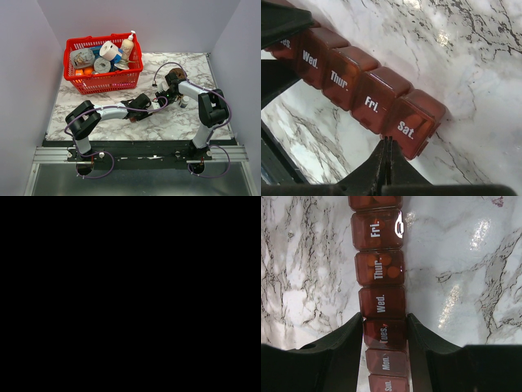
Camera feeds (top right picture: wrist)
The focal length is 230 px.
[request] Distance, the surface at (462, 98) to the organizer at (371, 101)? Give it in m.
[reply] 0.058
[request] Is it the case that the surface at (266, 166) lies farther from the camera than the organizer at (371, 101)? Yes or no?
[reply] yes
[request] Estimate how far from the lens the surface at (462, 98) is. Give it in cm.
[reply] 14.0
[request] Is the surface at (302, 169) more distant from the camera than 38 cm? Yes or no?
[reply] no
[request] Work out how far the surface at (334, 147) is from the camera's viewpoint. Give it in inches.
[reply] 8.9
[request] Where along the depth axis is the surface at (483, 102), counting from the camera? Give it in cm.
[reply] 13.4
